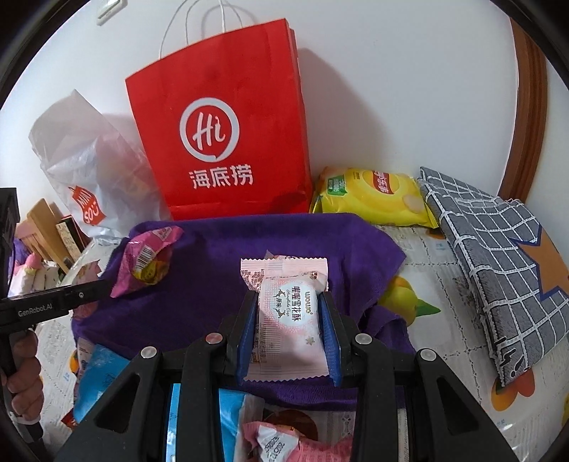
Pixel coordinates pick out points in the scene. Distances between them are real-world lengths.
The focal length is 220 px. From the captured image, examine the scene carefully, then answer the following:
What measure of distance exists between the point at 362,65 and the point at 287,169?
210 millimetres

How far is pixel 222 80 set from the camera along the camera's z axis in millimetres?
182

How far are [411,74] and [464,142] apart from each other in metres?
0.166

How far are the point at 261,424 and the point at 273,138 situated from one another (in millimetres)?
255

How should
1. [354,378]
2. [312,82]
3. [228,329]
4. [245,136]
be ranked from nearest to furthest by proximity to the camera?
[354,378], [228,329], [245,136], [312,82]

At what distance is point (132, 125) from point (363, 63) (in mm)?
426

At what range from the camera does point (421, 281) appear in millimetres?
209

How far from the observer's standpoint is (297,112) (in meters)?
0.201

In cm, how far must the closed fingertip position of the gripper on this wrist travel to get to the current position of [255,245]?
15.8

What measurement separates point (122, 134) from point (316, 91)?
33.3 centimetres

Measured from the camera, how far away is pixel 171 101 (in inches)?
7.86

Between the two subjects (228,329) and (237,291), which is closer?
(228,329)

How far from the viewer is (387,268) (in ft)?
0.680

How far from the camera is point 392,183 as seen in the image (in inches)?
11.76

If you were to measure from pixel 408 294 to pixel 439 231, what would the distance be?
135 mm

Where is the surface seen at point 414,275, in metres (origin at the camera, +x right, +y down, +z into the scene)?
(0.142, 0.038, 0.216)

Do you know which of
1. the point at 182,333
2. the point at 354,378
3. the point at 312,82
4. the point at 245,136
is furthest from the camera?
the point at 312,82

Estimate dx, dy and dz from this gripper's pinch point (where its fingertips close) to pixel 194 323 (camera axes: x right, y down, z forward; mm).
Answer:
(-99, 48, 72)

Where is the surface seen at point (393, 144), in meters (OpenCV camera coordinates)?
(0.177, -0.164, 0.315)

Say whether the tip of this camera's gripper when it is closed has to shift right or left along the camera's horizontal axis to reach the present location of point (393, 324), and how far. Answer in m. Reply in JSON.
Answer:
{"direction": "right", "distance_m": 0.079}

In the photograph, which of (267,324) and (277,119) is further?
(277,119)

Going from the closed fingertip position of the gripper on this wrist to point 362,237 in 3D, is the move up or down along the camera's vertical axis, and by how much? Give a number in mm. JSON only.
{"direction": "up", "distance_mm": 42}

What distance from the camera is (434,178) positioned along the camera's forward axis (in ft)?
1.016

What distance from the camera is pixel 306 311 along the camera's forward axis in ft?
0.323

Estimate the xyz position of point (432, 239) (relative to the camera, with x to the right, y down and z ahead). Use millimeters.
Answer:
(198, -3, 256)

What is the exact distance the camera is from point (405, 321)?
0.495 feet

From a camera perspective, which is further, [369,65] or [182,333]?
[369,65]
